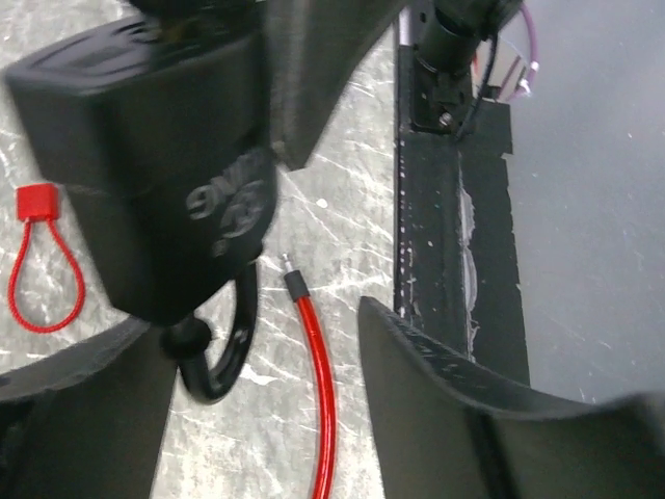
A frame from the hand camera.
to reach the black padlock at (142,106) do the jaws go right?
No.
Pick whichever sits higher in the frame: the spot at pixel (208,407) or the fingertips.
The fingertips.
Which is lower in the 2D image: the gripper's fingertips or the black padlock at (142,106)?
The gripper's fingertips.
